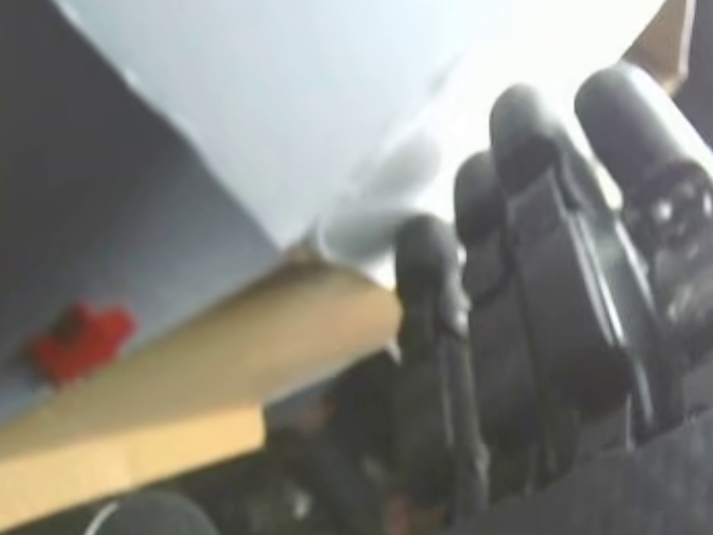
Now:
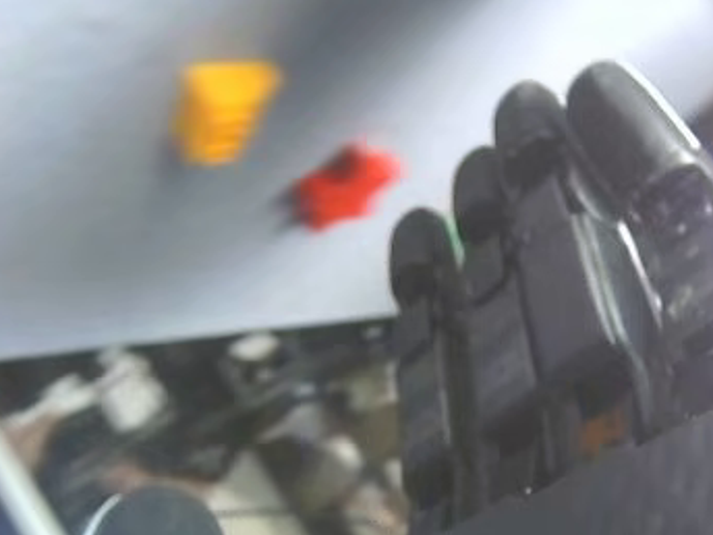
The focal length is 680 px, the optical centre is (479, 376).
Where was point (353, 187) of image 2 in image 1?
[88, 344]
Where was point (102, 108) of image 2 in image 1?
out of view
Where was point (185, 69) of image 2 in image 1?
out of view
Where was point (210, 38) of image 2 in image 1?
out of view
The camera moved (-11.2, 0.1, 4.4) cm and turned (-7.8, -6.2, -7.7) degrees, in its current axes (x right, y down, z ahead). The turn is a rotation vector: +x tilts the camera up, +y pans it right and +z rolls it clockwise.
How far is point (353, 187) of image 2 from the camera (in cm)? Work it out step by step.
In image 1: (88, 344)
Lens distortion: small
Without the rotation = (88, 344) rotated by (7.8, 6.2, 7.7) degrees = (187, 209)
Disparity in x = 187 - 353 = -166 px
Pixels from centre = 187 - 479 = -292 px
Depth = (focal length * move right - pixels from centre * move ahead) / disparity = (680 * (-11.2) - (-292) * 4.4) / (-166) = (-7616 - (-1284.8)) / (-166) = -6331.2 / (-166) = 38.1 cm
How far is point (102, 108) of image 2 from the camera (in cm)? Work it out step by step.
In image 1: out of view, so can't triangulate
Depth by eye ~ 23.8 cm
